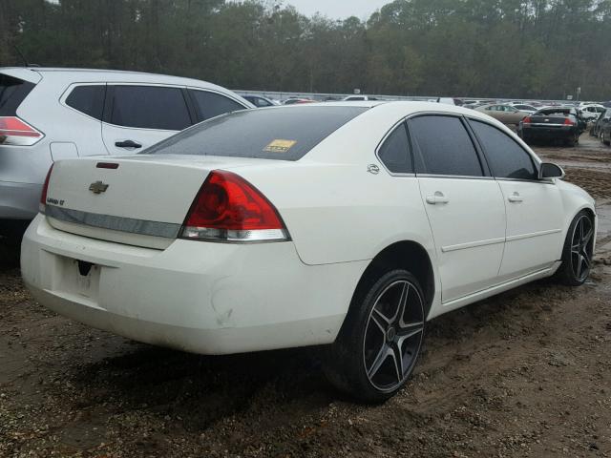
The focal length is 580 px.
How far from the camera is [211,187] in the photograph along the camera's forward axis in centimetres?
230

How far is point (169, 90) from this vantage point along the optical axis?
19.4 ft

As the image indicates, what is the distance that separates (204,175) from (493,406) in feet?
5.89

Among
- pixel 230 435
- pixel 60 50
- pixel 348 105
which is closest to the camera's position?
pixel 230 435

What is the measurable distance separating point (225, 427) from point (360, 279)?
89cm

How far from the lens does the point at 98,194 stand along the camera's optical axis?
2609mm

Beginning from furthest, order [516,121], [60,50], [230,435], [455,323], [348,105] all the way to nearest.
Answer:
1. [60,50]
2. [516,121]
3. [455,323]
4. [348,105]
5. [230,435]

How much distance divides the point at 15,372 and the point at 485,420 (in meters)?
2.43

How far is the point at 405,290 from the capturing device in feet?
9.61

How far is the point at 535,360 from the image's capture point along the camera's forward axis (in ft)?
11.2

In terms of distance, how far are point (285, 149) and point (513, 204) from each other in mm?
1796

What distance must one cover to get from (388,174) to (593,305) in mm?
2564

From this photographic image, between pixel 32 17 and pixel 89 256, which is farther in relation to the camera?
pixel 32 17

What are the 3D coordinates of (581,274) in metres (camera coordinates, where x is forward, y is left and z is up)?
(4.99, -2.40, -0.39)

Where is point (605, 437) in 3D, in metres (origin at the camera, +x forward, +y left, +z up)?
(2.60, -1.35, -0.94)

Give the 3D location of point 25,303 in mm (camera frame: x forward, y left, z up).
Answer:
(4270, 2078, -556)

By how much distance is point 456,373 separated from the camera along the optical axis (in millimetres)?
3211

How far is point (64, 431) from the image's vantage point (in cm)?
248

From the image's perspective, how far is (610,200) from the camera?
10.3 metres

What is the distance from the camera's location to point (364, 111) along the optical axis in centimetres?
312

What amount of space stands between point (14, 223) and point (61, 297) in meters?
2.35

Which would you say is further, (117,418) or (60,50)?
(60,50)
